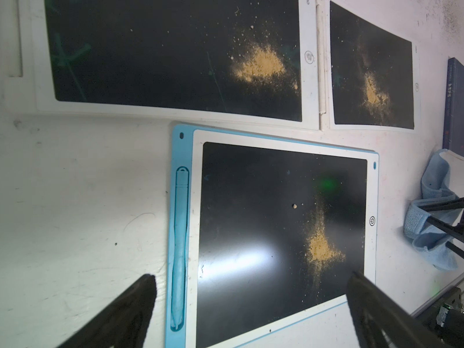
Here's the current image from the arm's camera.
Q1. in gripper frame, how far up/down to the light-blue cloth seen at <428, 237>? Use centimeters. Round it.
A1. The up/down offset of the light-blue cloth seen at <428, 237> from the tool axis, in the end effector's frame, is 15 centimeters down.

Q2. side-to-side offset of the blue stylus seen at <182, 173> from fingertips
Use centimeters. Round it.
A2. 6 centimeters left to line up with the blue stylus seen at <182, 173>.

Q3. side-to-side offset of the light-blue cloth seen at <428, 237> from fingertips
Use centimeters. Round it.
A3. 30 centimeters right to line up with the light-blue cloth seen at <428, 237>.

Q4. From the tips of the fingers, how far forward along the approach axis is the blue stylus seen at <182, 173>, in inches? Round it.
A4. 3 inches in the pointing direction.

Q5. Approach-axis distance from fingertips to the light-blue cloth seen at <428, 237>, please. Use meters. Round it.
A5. About 0.18 meters, forward only.

